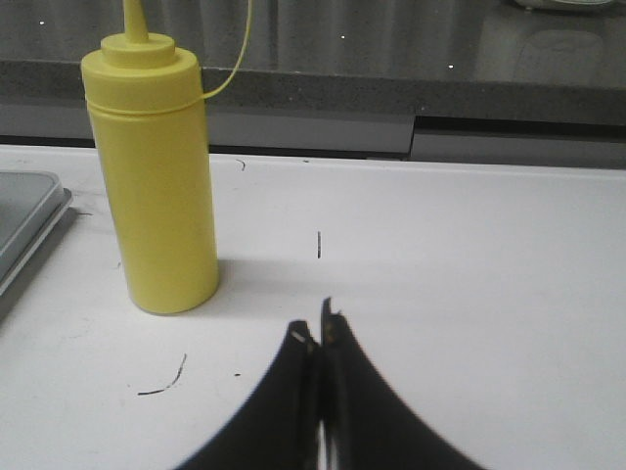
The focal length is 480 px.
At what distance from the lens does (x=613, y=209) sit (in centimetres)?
47.7

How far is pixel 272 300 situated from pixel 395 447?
0.285 meters

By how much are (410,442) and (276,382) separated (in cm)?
2.6

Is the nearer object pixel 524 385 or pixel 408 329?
pixel 524 385

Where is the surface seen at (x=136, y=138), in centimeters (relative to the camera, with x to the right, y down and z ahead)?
(-8.9, -4.4, 24.9)

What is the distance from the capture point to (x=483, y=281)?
0.373m

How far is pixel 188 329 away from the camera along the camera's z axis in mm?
318

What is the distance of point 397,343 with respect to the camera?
0.316 m

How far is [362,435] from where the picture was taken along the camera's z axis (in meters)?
0.068

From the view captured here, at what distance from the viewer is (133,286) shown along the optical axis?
0.309 meters

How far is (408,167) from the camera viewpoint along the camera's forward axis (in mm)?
532

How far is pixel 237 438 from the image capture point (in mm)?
68

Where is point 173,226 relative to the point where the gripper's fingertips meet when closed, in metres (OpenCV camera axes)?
(-0.084, -0.030, 0.169)

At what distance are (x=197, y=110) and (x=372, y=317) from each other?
18.0 centimetres

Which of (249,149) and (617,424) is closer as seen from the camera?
(617,424)

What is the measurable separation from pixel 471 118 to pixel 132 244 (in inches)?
15.34

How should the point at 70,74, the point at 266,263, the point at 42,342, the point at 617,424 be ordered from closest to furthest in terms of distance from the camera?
1. the point at 617,424
2. the point at 42,342
3. the point at 266,263
4. the point at 70,74

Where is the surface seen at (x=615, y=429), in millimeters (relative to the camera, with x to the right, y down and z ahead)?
(170, 114, 269)

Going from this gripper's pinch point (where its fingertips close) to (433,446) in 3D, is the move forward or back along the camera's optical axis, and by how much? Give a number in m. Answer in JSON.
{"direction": "back", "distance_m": 0.051}

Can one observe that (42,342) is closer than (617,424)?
No

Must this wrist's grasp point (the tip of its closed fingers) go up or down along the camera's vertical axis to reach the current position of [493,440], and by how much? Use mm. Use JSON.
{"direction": "down", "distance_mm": 84}

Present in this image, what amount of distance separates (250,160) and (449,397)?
33.5 cm

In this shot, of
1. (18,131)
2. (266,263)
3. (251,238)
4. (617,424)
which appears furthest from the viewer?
(18,131)

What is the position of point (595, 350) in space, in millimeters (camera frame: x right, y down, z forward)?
(187, 83, 318)

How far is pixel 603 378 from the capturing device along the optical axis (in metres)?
0.298

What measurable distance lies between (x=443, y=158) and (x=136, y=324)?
383 millimetres

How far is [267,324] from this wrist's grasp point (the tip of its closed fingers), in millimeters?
214
